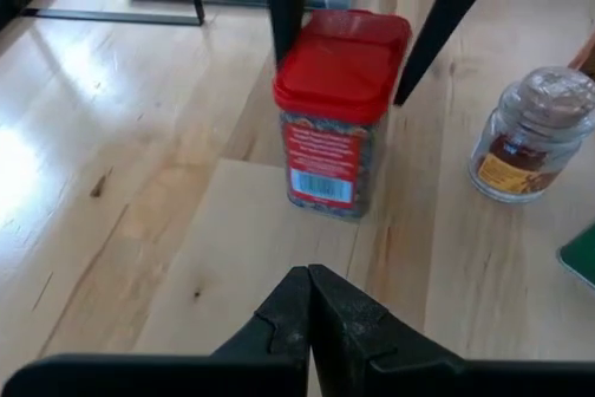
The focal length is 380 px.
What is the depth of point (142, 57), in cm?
31.6
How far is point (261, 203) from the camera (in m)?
0.223
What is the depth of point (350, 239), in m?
0.205
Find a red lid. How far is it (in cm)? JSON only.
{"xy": [334, 78], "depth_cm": 15.0}
